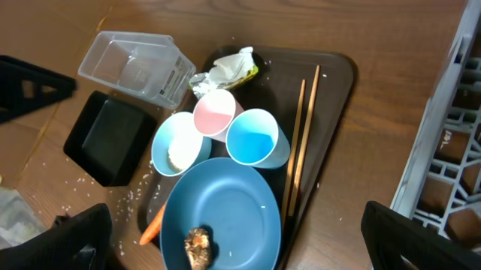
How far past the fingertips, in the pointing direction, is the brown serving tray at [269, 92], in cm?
34.8 centimeters
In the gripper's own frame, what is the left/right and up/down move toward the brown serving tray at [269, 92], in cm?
Right by 5.2 centimeters and down by 4.1 centimeters
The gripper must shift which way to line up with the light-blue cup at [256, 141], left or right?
Right
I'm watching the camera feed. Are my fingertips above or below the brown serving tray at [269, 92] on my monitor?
Below
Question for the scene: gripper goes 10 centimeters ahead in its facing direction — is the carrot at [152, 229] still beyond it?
Yes
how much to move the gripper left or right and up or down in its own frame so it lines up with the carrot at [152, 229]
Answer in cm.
Left by 14.9 centimeters and down by 25.5 centimeters
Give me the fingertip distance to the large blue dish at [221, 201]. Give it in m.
0.317 meters
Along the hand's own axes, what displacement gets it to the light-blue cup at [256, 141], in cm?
Right by 2.6 centimeters, down by 9.3 centimeters and forward by 26.1 centimeters
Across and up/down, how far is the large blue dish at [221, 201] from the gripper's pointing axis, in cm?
Left by 2.9 centimeters and down by 19.7 centimeters
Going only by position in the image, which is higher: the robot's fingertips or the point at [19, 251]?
The robot's fingertips
